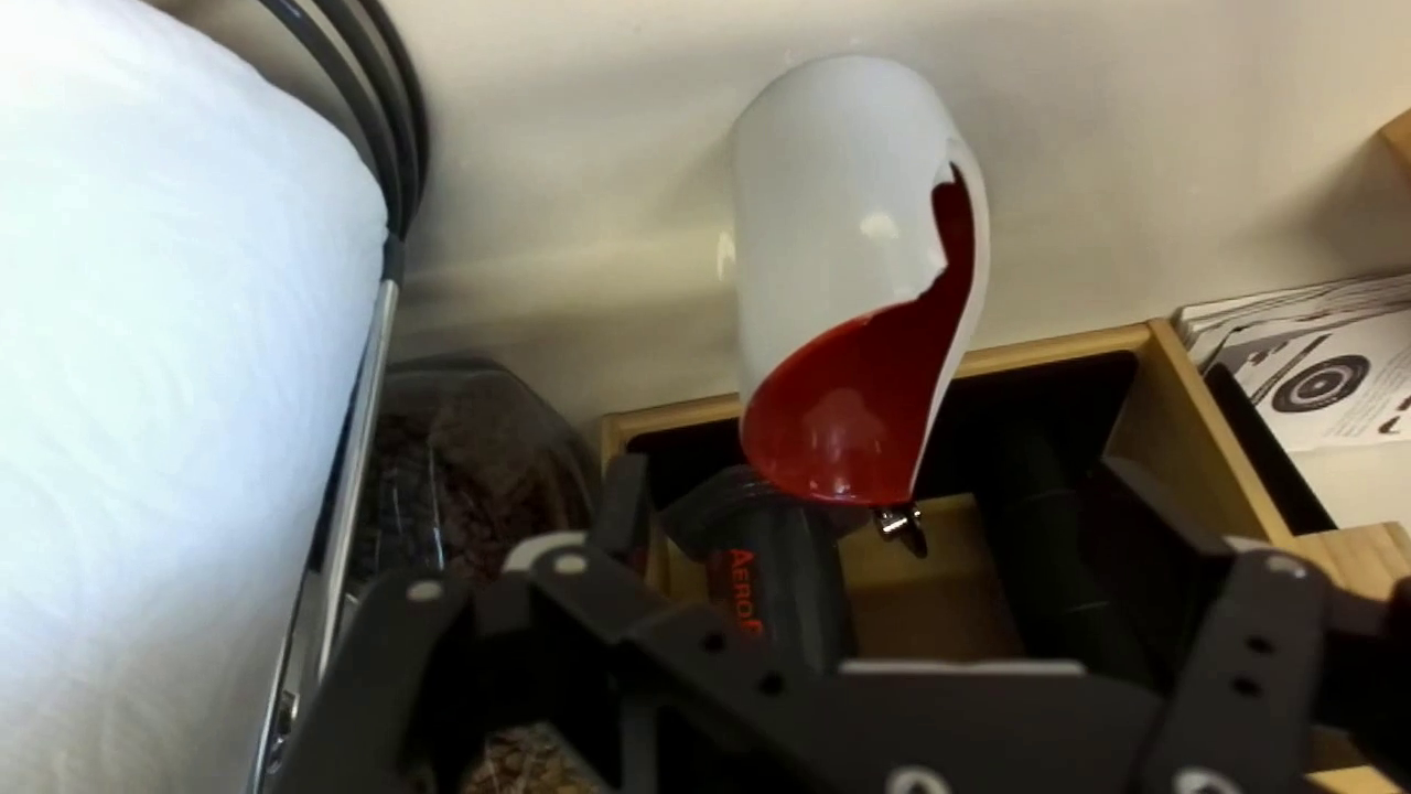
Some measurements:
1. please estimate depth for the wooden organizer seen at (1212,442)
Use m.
0.32 meters.
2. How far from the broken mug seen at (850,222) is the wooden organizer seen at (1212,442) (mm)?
217 millimeters.
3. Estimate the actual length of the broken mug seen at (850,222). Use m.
0.13 meters.
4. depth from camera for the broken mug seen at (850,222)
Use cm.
19 centimeters.
